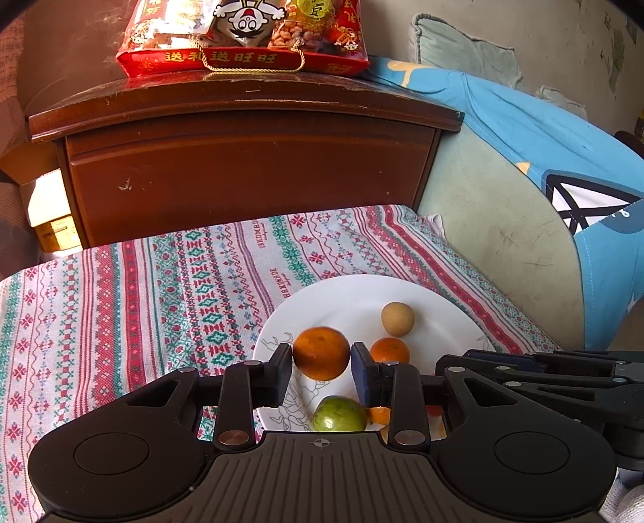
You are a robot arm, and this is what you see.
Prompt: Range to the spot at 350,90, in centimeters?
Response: 25.5 centimeters.

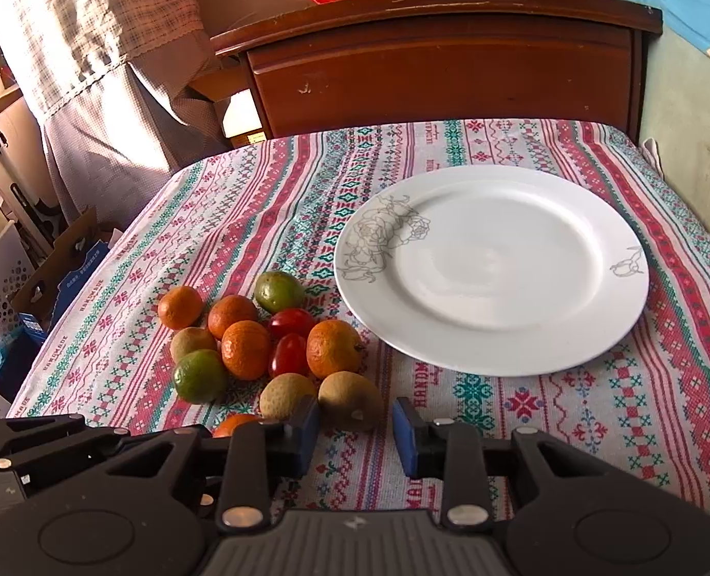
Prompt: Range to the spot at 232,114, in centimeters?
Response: 56.7 centimeters.

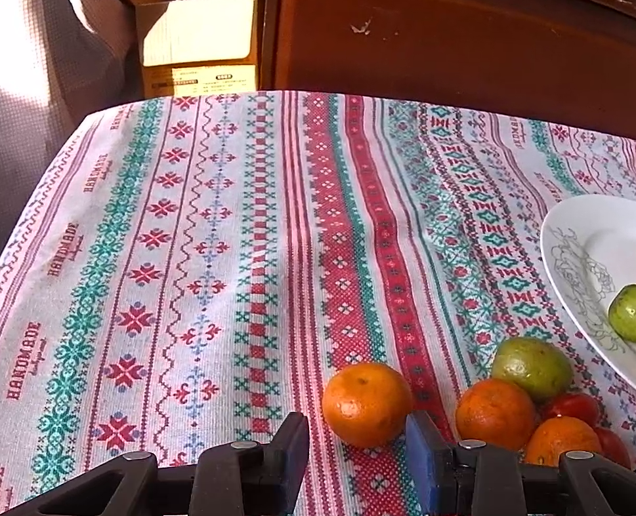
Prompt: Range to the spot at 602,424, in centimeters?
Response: 18.6 centimeters.

